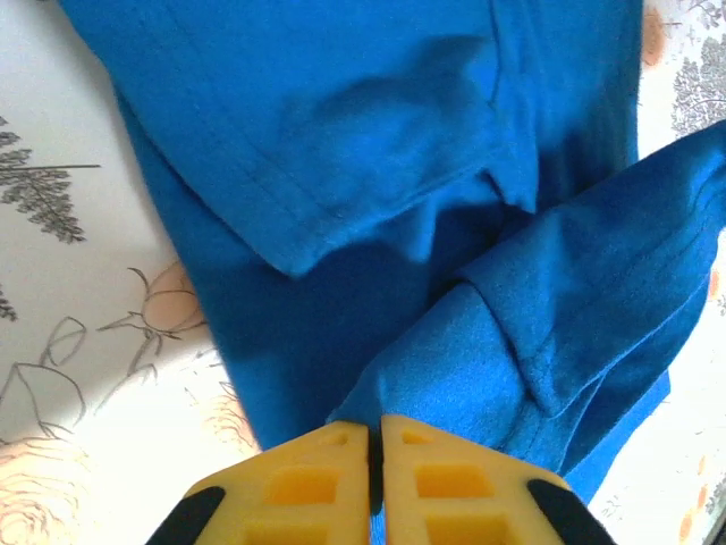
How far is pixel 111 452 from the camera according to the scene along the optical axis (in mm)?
100

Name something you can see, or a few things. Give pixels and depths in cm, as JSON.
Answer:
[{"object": "blue cloth", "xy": [499, 341], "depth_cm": 12.5}]

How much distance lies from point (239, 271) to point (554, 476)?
0.260 ft

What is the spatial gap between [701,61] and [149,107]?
1.149 ft

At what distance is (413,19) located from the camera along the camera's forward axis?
0.129 m

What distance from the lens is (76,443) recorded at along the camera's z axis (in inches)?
3.78

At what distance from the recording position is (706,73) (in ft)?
0.976

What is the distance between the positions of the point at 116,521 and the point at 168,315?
5.0cm

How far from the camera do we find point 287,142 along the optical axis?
10.8cm

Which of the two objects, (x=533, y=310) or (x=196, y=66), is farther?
(x=533, y=310)

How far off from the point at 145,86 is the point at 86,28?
14 mm

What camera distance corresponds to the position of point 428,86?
123mm

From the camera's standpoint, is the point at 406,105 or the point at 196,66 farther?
the point at 406,105

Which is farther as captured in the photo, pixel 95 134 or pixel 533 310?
pixel 533 310

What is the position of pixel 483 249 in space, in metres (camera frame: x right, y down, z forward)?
(0.040, -0.008, 0.152)

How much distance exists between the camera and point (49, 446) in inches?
3.66

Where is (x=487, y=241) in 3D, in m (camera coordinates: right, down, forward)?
(0.041, -0.011, 0.152)

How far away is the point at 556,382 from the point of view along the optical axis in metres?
0.130
